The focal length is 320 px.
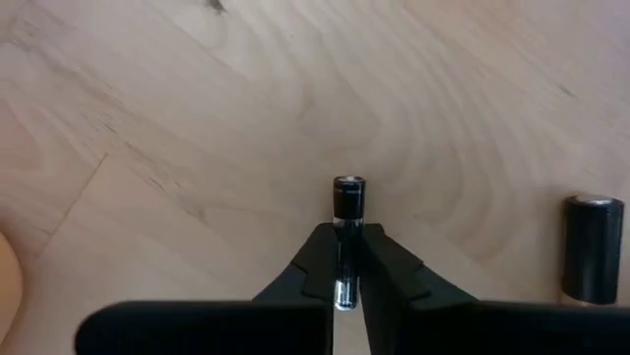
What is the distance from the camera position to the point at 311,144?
0.09 meters

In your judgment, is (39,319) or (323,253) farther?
(39,319)

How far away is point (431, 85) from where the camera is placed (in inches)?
3.57

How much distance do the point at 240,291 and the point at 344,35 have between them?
82mm

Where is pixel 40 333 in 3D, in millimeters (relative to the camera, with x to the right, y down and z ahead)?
(-89, 50, 102)

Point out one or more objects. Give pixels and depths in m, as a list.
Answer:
- small dark battery [348, 197]: 0.092 m

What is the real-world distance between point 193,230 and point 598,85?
0.415 ft

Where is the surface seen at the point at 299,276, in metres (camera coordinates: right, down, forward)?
(-0.004, 0.021, 0.068)

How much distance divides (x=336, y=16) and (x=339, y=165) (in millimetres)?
41

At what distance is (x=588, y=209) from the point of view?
94 millimetres

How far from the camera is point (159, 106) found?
0.296 feet

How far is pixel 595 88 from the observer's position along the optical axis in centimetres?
9.1

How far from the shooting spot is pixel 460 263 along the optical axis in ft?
0.33

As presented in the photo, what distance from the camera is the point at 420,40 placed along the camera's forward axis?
0.09 m

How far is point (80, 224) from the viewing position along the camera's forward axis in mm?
96

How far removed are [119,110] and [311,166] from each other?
57 millimetres
